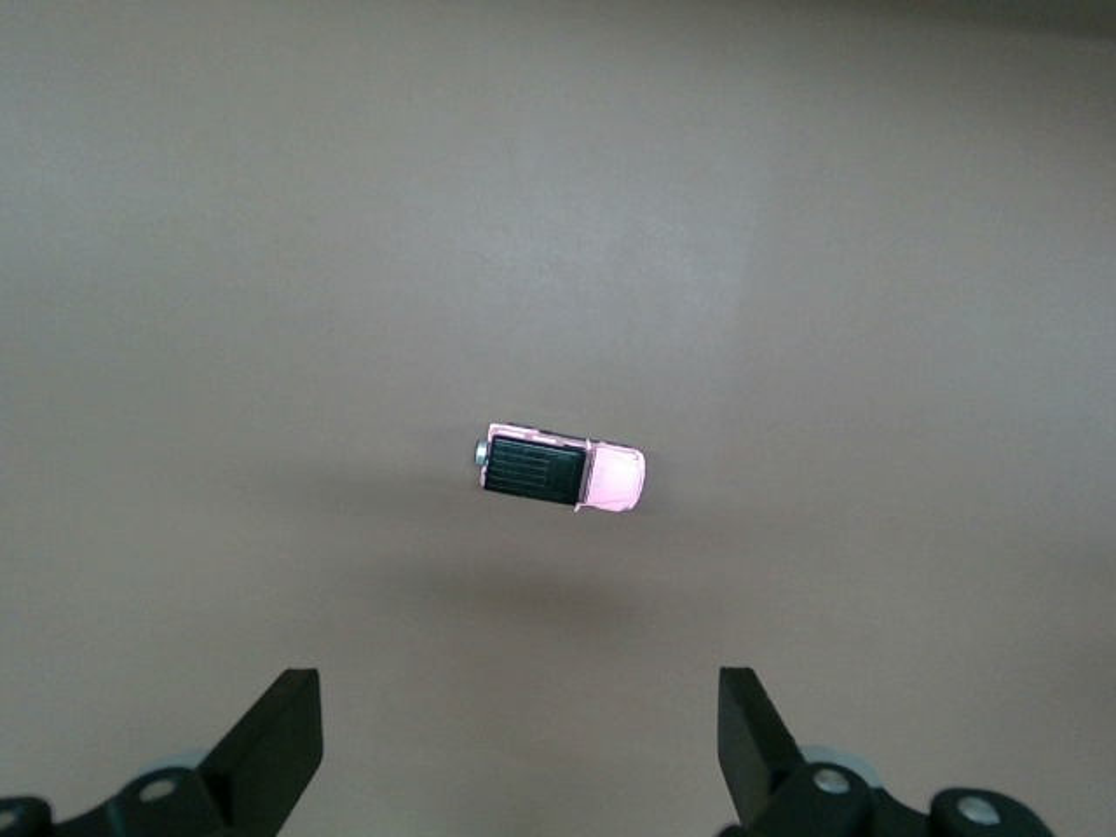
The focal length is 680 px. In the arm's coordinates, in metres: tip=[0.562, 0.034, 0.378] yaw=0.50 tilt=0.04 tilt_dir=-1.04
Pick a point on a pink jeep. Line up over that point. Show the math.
Pink jeep: pixel (532, 462)
Spot straight below the gripper: (549, 452)
Error right in the image ≈ -0.012 m
Error up in the image ≈ -0.007 m
Image right, in the arm's axes = (cos(yaw), sin(yaw)) = (cos(0.50), sin(0.50)) = (0.878, 0.479)
Image up, in the arm's axes = (-sin(yaw), cos(yaw)) = (-0.479, 0.878)
Move = error right × image right + error up × image up = -0.012 × (0.878, 0.479) + (-0.007) × (-0.479, 0.878) = (-0.007, -0.012) m
New position = tip + move = (0.562, 0.034) + (-0.007, -0.012) = (0.555, 0.022) m
Length of the move = √((-0.007)² + (-0.012)²) = 0.014 m
Lined up already (within 0.02 m)? 0.014 < 0.02, so yes
